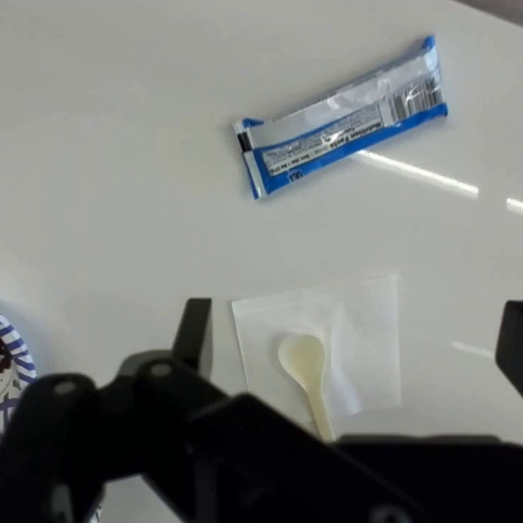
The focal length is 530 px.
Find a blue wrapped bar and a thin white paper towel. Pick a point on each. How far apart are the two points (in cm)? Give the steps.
Blue wrapped bar: at (344, 120), depth: about 32.9 cm
Thin white paper towel: at (369, 327), depth: about 40.5 cm
Difference across the image: about 14.1 cm
Depth difference = 40.5 - 32.9 = 7.6 cm
Straight-line distance = sqrt(difference across the image^2 + depth difference^2) = sqrt(14.1^2 + 7.6^2) = 16.0 cm
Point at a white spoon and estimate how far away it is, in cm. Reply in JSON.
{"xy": [303, 359], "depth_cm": 41.4}
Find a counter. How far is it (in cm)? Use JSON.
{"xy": [91, 144], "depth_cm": 34.2}
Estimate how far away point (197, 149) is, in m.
0.347
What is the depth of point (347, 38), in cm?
32.4
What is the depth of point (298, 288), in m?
0.390
